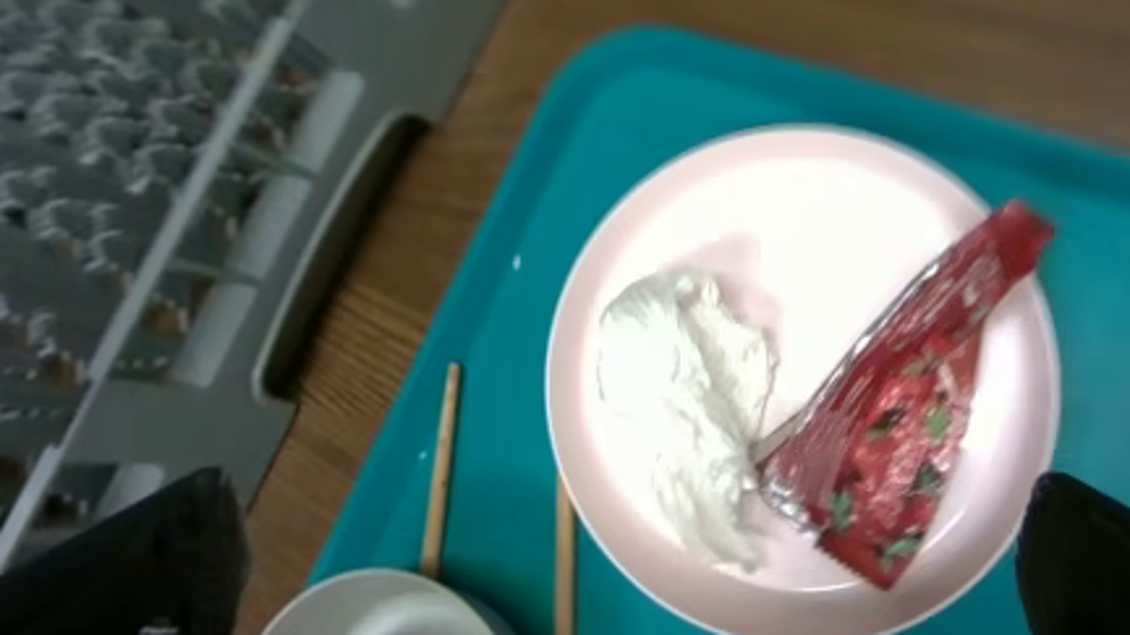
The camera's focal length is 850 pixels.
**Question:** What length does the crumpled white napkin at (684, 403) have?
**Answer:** 0.100 meters end to end.

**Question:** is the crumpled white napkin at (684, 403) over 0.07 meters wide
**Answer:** No

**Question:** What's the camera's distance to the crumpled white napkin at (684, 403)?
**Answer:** Somewhere near 0.323 meters.

